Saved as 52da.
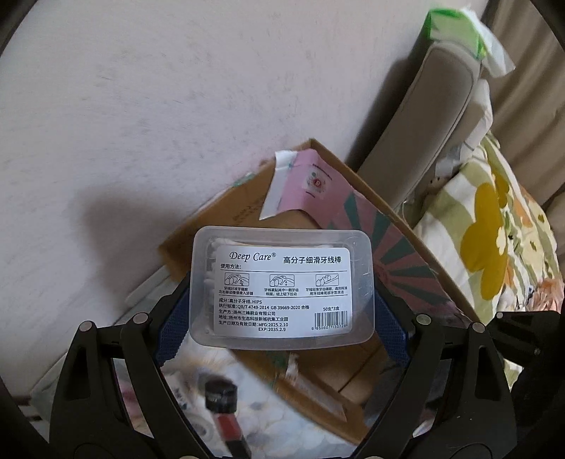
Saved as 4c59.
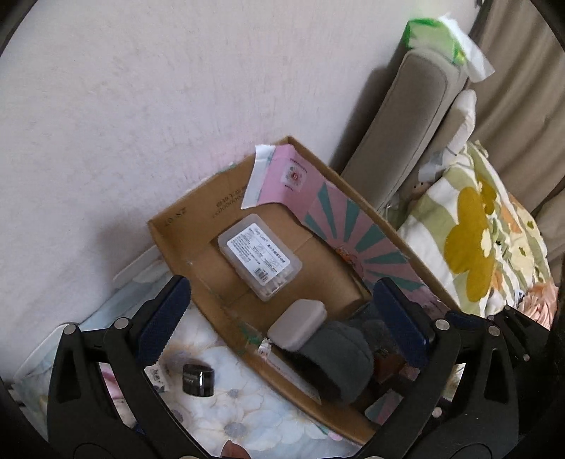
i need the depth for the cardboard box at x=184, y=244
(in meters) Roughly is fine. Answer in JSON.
{"result_m": 0.19}
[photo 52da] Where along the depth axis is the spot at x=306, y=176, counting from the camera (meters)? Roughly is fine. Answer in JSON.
{"result_m": 0.22}
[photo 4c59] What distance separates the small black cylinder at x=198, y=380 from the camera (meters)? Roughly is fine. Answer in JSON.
{"result_m": 0.15}
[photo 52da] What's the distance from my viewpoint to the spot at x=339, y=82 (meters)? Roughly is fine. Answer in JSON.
{"result_m": 0.18}
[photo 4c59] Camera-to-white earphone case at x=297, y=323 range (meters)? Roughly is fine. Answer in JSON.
{"result_m": 0.18}
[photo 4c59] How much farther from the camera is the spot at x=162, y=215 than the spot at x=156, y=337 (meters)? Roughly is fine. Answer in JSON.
{"result_m": 0.09}
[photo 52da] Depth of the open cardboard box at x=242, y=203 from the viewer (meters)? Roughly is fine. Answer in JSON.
{"result_m": 0.19}
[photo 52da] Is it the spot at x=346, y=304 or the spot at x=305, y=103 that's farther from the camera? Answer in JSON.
{"result": "spot at x=305, y=103"}
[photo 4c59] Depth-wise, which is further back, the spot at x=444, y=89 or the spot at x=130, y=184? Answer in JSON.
{"result": "spot at x=444, y=89"}
